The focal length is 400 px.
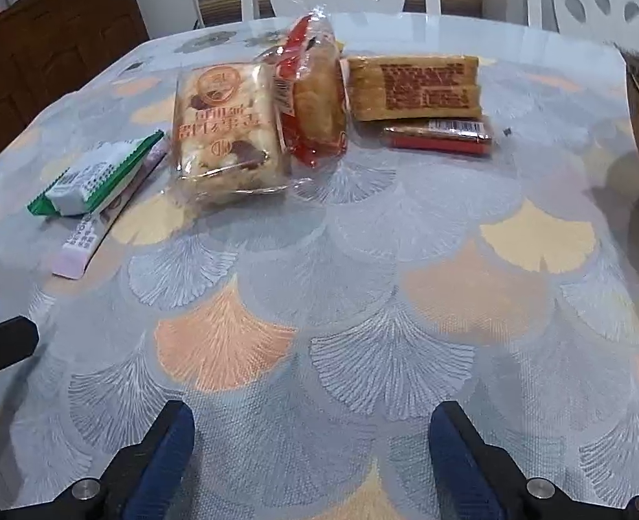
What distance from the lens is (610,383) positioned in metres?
0.112

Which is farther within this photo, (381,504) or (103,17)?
(103,17)

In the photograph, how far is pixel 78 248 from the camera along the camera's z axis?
0.619 feet

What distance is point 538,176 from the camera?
0.189m

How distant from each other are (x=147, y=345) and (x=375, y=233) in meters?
0.107

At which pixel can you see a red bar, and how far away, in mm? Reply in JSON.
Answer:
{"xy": [437, 137], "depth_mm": 204}

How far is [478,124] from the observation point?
204 millimetres

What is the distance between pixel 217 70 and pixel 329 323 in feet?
0.483

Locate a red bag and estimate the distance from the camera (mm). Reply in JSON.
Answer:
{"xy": [314, 98], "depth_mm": 180}

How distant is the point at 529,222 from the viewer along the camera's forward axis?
16.8 centimetres

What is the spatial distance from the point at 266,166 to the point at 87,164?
12.3 cm

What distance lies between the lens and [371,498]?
0.331 feet

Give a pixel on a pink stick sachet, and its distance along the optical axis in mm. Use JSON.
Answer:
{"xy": [81, 244], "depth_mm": 190}

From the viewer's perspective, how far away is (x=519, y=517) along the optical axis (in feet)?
0.192

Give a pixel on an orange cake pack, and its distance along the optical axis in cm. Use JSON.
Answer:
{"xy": [230, 137], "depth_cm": 17.8}

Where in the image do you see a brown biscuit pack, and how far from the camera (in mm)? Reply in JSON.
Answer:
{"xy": [412, 88], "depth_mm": 199}

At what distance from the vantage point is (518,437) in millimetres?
106

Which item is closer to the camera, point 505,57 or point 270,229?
point 270,229

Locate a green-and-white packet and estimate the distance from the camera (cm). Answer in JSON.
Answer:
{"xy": [97, 176], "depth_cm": 19.3}

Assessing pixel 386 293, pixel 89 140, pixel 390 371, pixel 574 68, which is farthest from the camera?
pixel 574 68

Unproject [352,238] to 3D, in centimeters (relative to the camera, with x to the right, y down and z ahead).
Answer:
(1.4, -0.9, 17.3)

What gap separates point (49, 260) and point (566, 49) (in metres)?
0.558

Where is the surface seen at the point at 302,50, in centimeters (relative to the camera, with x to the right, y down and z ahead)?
(-0.7, -10.0, 17.1)
